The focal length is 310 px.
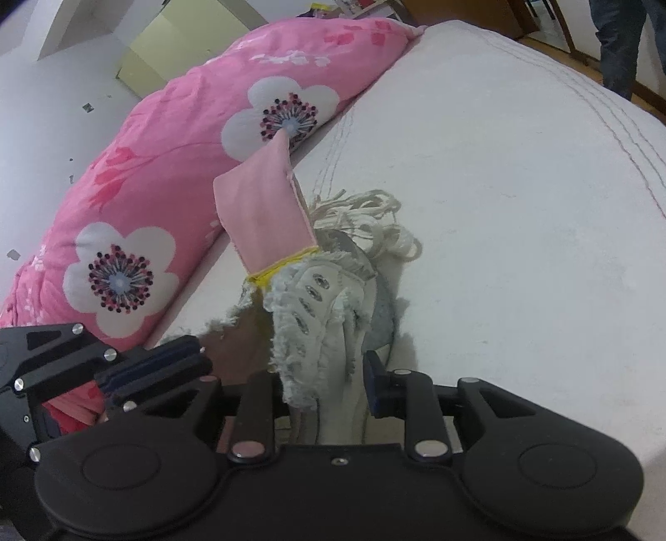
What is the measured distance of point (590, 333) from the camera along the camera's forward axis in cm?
11.4

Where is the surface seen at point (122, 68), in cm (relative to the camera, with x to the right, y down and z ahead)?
(-170.3, -170.7, 151.3)

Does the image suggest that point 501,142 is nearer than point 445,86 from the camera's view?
Yes

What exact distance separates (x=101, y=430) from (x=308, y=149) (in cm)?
58.4

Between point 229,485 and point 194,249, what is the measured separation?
0.576m

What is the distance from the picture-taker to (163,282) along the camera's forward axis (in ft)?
1.752

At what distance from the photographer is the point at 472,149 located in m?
0.255

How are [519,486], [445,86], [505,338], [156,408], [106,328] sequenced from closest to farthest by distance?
[519,486], [156,408], [505,338], [445,86], [106,328]

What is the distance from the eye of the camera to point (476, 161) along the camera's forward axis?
0.797 ft

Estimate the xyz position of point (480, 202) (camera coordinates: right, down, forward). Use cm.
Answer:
(10.9, -6.4, 21.5)

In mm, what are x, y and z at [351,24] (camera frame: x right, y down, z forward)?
(33, -674, 584)

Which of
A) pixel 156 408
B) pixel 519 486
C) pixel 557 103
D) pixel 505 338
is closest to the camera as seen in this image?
pixel 519 486

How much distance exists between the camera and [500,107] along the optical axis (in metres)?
0.255

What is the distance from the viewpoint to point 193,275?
0.580 metres

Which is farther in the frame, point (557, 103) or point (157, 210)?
point (157, 210)

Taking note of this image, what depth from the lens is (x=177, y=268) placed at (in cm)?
54.0

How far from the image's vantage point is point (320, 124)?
574 millimetres

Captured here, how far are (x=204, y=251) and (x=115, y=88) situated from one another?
2.323 m

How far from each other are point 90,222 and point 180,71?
1.984 meters

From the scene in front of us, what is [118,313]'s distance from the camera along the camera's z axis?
0.501 metres

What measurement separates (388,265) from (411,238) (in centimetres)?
2.8

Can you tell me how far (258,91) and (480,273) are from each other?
523 millimetres

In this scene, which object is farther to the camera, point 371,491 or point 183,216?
point 183,216
